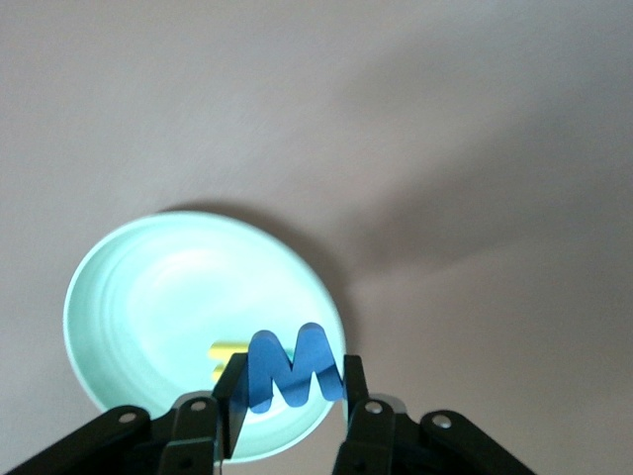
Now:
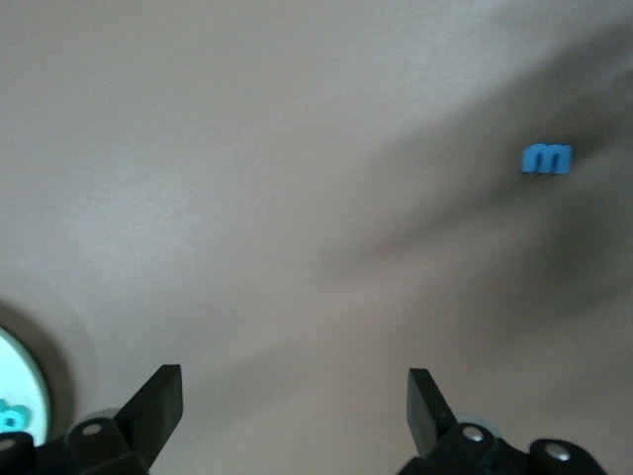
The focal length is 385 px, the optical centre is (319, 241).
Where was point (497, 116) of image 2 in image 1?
out of view
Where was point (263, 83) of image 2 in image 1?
out of view
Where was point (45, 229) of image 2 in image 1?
[351, 105]
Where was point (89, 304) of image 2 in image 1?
[400, 217]
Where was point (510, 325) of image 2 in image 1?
out of view
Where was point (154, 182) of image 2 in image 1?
[531, 24]
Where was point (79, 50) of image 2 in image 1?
out of view
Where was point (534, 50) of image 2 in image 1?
out of view
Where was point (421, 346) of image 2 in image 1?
out of view
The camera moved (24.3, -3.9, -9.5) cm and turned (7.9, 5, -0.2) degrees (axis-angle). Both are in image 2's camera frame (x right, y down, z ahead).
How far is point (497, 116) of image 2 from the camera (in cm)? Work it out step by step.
In image 1: out of view, so can't triangulate
Estimated depth ≈ 32.4 cm
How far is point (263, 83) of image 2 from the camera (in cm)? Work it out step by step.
In image 1: out of view, so can't triangulate
Estimated depth ≈ 31.9 cm
